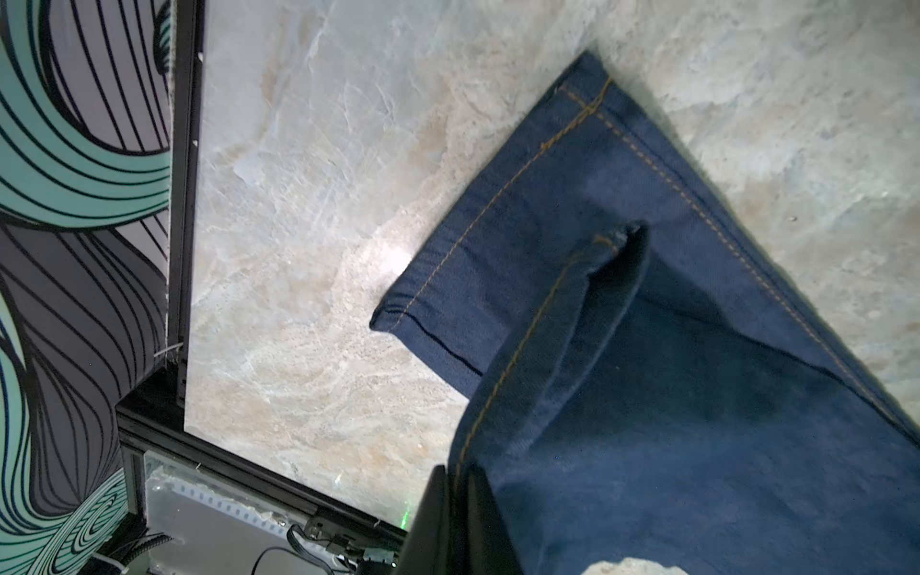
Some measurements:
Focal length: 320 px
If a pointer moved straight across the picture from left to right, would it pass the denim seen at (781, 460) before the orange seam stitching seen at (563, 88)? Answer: no
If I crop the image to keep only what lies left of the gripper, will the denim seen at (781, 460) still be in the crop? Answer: no
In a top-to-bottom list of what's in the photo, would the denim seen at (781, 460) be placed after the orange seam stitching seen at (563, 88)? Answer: yes
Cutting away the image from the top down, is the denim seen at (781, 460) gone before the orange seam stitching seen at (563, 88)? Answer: no
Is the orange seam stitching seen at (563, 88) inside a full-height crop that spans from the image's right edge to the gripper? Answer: yes
